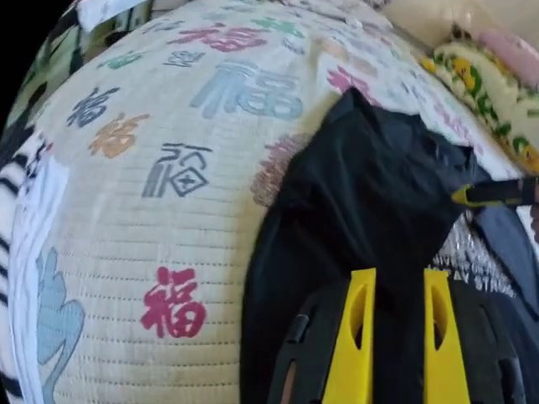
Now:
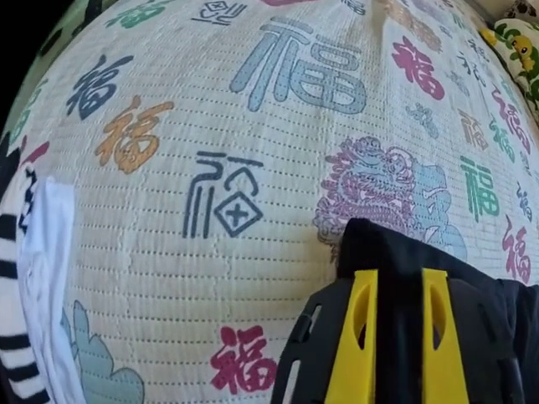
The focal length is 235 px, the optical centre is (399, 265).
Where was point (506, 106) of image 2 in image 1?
[451, 118]
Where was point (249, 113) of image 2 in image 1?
[204, 119]
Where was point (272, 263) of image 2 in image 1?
[210, 217]
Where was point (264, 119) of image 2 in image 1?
[215, 123]
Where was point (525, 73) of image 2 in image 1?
[469, 91]
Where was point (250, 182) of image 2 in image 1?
[200, 161]
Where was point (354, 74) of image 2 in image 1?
[292, 94]
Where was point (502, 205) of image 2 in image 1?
hidden
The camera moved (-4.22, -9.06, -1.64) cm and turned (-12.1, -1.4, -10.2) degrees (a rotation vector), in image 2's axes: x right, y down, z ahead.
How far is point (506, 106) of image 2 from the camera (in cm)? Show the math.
In image 1: (451, 118)
Lens distortion: too large to triangulate
Depth by eye ≈ 55.2 cm
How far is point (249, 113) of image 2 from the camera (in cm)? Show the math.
In image 1: (204, 119)
Lens distortion: too large to triangulate
Depth by eye ≈ 14.6 cm
